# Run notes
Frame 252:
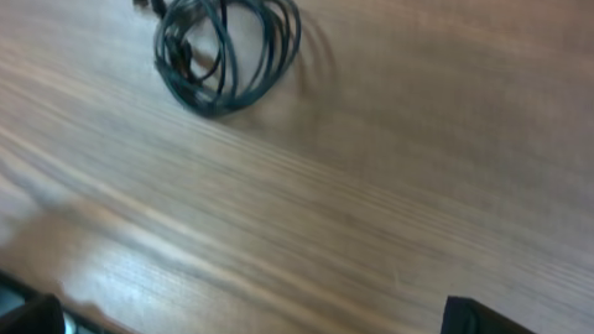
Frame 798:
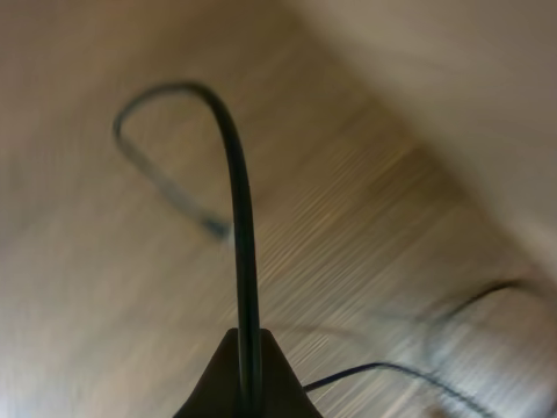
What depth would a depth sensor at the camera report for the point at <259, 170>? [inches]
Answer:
10.7 inches
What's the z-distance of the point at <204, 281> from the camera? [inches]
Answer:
10.1 inches
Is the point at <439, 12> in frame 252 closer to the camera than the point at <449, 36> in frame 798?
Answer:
No
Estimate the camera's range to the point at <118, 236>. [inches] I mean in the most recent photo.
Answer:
9.9 inches
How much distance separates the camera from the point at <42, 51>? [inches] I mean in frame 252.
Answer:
15.0 inches
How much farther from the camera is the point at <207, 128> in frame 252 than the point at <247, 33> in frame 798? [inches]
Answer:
2.8 inches
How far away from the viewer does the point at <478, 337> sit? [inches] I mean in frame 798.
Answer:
11.2 inches
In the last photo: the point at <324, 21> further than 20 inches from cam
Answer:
No
